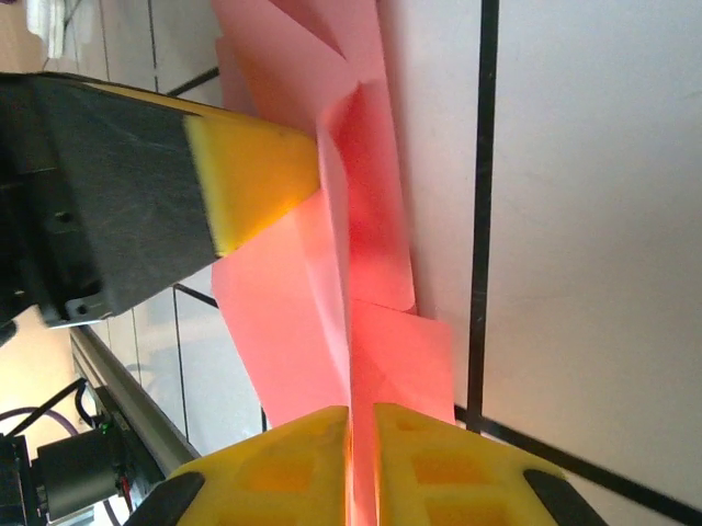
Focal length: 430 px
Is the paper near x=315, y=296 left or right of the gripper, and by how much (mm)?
left 13 mm
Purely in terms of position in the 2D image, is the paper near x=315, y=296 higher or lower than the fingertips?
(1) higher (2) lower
(1)
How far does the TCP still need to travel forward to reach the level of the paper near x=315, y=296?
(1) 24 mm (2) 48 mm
(2)
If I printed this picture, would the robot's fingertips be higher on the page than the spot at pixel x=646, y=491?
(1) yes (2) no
(1)
